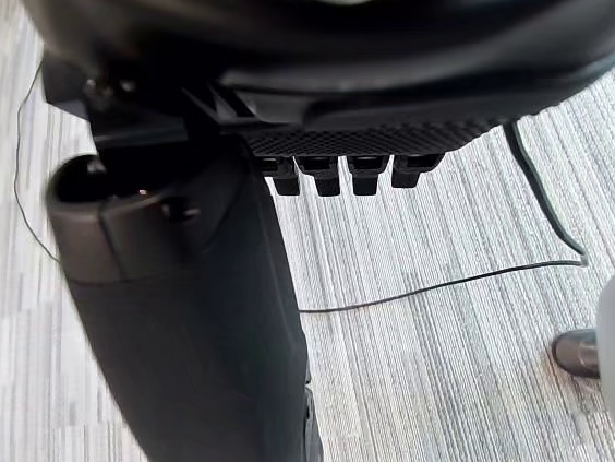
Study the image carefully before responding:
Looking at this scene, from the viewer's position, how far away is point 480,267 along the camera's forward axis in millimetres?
514

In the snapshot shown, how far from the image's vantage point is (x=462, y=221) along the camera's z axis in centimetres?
54.0

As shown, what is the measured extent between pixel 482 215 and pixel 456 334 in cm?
20.0

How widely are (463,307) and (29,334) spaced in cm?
130.2

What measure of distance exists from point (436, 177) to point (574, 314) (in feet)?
0.968

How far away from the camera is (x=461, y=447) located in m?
0.473

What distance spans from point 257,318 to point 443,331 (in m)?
0.533

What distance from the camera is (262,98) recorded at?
52 mm

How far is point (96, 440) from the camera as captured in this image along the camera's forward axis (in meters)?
0.839

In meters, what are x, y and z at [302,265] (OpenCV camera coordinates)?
(-0.008, 0.071, 0.663)

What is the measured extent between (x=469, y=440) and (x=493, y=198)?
38.0cm

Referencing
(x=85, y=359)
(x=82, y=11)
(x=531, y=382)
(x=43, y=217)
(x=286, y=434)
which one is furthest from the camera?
(x=43, y=217)

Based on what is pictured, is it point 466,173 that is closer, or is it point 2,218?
point 466,173

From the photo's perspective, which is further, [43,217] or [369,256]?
[43,217]

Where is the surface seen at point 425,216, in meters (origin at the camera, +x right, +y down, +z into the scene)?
(0.210, -0.025, 0.568)

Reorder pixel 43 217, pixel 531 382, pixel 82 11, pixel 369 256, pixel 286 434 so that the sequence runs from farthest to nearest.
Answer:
1. pixel 43 217
2. pixel 369 256
3. pixel 531 382
4. pixel 286 434
5. pixel 82 11

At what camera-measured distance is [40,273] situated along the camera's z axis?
1.131m

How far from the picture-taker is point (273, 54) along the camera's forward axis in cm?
4.5

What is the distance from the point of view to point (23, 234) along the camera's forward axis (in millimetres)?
1242

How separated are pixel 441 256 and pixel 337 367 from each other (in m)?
0.271

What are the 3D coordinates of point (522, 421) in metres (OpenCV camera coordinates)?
(0.313, 0.275, 0.447)

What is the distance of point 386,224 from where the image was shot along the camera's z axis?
0.597 meters

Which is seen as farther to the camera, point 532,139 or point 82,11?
point 532,139
